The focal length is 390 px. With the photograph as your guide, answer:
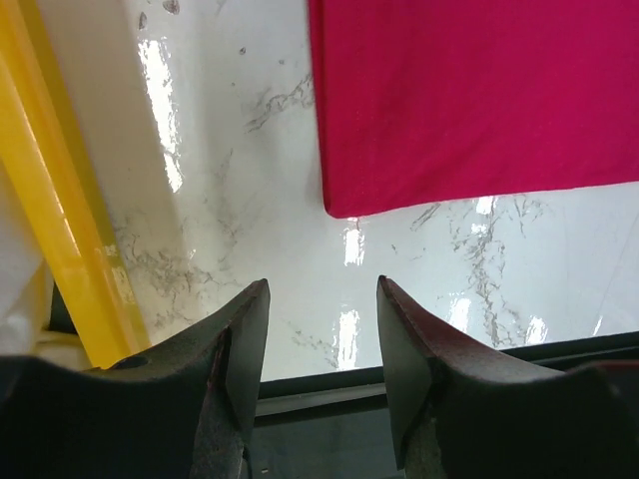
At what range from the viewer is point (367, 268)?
20.1cm

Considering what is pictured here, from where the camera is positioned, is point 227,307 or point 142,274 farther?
point 142,274

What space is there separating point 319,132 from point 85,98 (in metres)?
0.090

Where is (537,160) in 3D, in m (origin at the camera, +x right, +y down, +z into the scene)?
(0.105, -0.040, 0.191)

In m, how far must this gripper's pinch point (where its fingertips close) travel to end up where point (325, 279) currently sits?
0.050

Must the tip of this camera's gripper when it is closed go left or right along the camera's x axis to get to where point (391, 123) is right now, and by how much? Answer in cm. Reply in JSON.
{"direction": "right", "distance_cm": 3.1}

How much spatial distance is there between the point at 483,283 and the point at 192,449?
192mm

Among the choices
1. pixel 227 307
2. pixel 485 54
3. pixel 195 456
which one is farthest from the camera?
pixel 485 54

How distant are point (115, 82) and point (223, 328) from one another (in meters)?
0.107

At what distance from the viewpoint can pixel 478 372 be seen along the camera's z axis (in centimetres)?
6.4

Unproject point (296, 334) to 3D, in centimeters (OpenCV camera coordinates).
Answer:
(-1.6, 5.1, 21.0)

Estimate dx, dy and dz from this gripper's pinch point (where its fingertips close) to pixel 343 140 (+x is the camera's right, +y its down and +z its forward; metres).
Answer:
(0.010, -0.062, 0.019)

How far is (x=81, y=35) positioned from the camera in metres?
0.134

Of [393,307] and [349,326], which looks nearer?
[393,307]

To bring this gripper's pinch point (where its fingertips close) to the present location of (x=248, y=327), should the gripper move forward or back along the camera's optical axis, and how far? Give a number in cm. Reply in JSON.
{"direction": "back", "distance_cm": 3.9}

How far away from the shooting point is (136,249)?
6.75 inches

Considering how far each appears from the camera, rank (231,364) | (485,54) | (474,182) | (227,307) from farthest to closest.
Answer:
(474,182), (485,54), (227,307), (231,364)

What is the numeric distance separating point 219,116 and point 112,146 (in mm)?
43

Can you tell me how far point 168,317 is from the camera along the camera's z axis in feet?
0.622

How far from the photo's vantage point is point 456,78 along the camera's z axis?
0.165 meters

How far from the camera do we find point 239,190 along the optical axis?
0.556 ft

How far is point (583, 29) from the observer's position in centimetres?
16.7

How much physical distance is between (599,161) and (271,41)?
0.567 feet

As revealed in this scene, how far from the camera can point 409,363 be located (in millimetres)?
92

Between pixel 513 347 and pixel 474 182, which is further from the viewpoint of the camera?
pixel 513 347

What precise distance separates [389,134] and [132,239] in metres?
0.121

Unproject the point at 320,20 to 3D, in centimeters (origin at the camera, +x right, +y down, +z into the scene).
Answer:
(-0.2, -8.4, 14.7)
